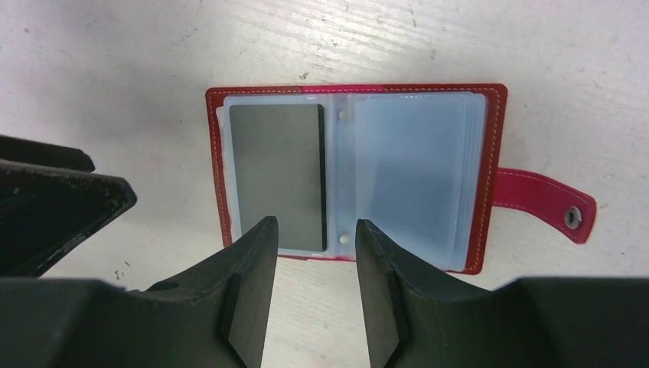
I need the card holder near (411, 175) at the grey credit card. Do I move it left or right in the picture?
left
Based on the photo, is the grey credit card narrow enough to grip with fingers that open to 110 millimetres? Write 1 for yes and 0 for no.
1
